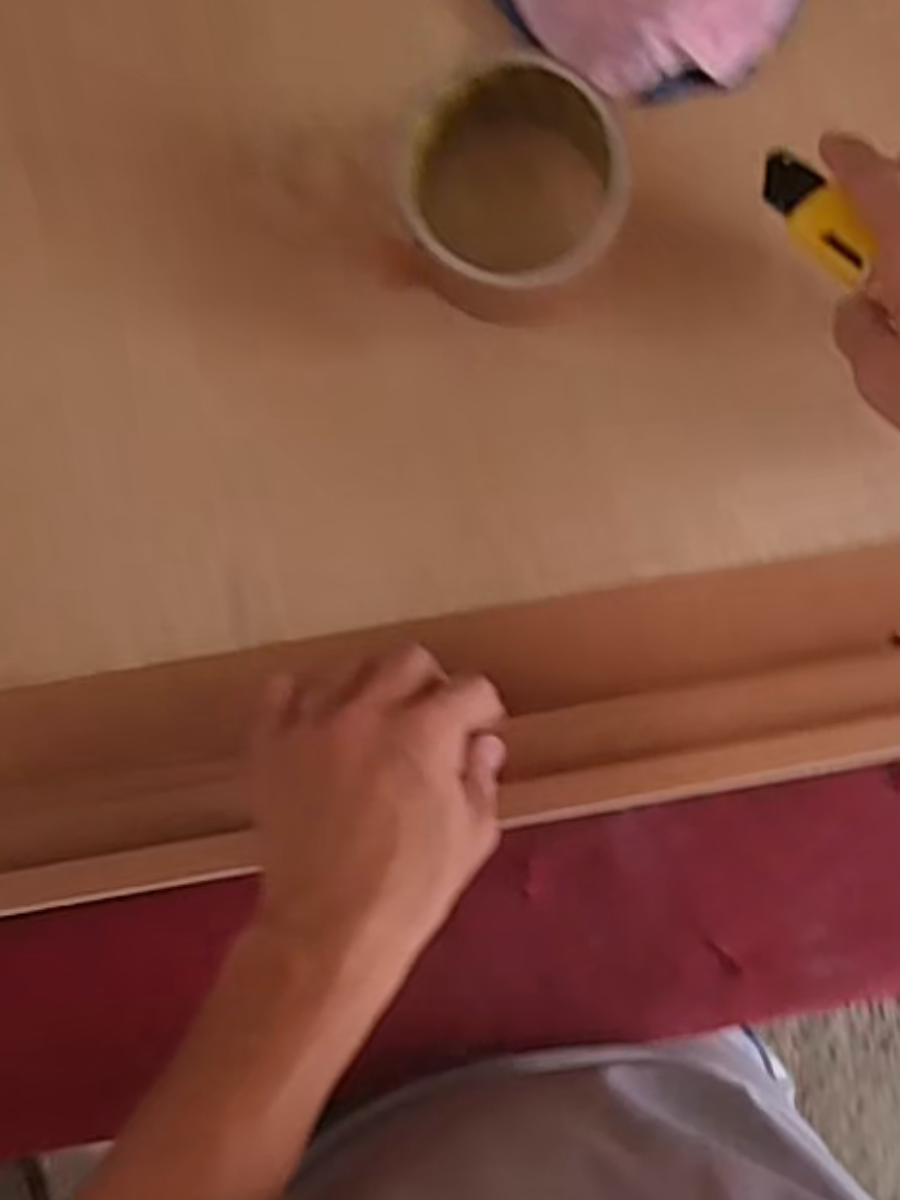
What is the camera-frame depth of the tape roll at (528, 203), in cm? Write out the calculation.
Edges: (513, 52), (513, 322)
Actual size across the line of sight ≈ 10.4 cm
Size in pixels = 322 - 52 = 270 px
Focal length ≈ 1120 px
Depth = focal length · actual size / size in pixels = 1120 · 10.4 / 270 = 43.1 cm
